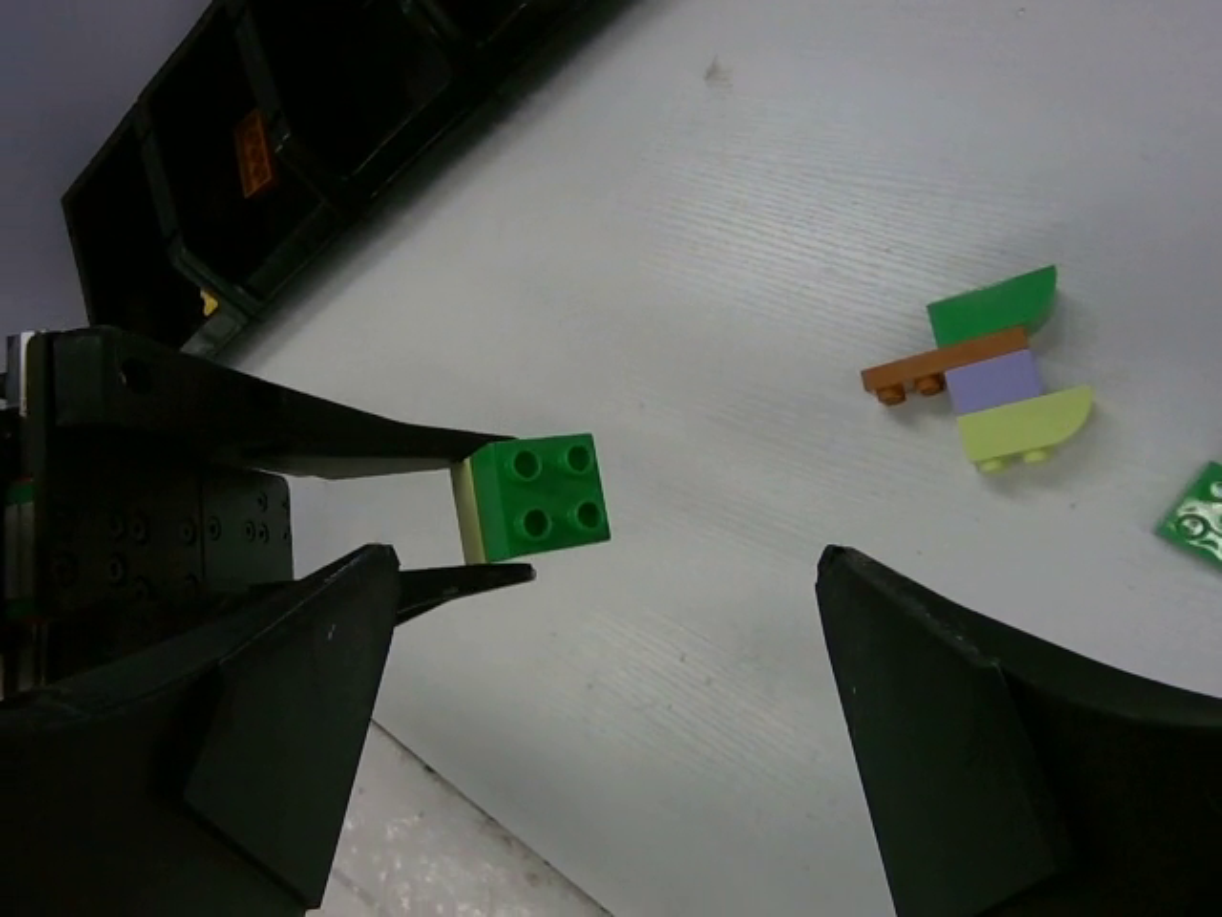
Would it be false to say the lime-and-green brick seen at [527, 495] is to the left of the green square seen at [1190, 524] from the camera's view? no
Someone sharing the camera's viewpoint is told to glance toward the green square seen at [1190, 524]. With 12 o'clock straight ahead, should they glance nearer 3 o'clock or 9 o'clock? 3 o'clock
